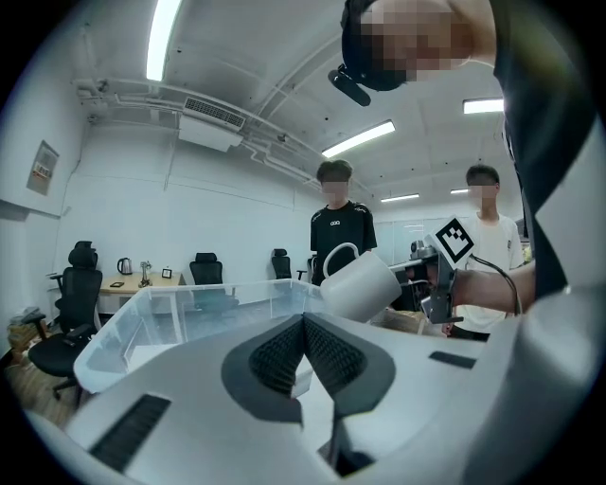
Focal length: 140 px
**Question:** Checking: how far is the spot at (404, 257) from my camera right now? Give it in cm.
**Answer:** approx. 440.0 cm

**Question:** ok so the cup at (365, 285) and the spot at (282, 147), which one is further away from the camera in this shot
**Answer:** the spot at (282, 147)

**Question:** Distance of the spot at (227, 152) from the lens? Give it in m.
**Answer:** approx. 2.314 m

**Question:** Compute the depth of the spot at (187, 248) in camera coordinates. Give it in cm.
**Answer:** approx. 192.7 cm

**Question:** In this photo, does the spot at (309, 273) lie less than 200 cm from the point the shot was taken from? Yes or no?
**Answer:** no

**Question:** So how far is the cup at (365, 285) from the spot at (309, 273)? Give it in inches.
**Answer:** approx. 141.5 in

